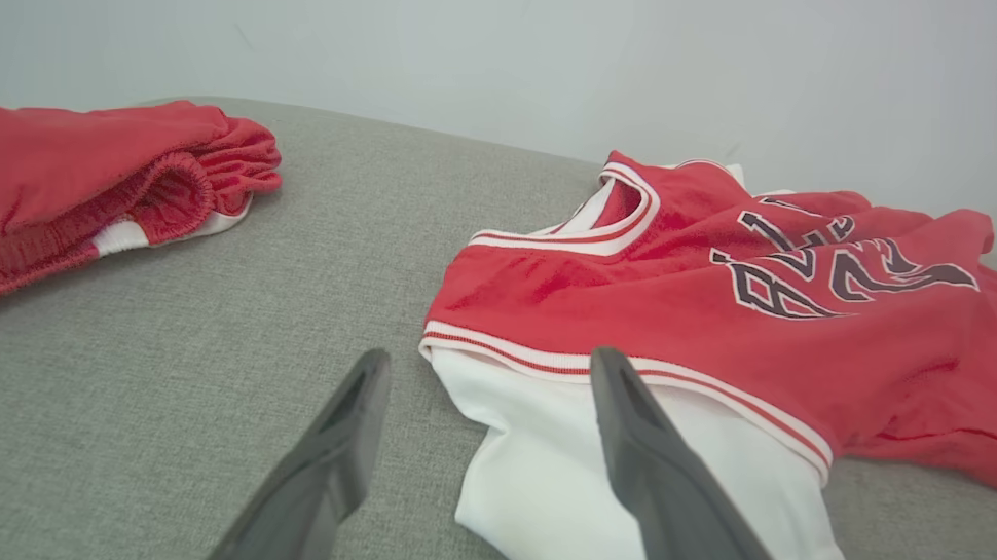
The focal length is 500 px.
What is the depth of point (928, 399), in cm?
21.6
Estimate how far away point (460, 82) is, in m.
0.578
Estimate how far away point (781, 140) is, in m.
0.590
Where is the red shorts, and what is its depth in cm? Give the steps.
Pixel: (43, 195)
Edges: (20, 109), (74, 267)
Span in the image = √((74 − 20)² + (267 − 109)²) = 167 px
True span ≈ 6.6 cm
Depth = focal length × true span ÷ span in the image = 500 × 6.6 ÷ 167 = 19.8 cm
